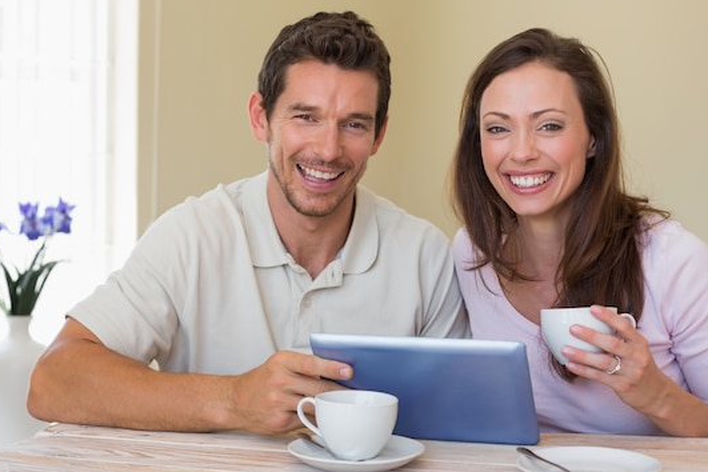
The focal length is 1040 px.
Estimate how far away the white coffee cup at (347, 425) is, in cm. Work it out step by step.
Opposite edges: (296, 412), (397, 412)
True size ≈ 11.5 cm
Apparent size = 397 - 296 = 101 px
Depth = focal length × true size / apparent size = 1040 × 11.5 / 101 = 118.4 cm
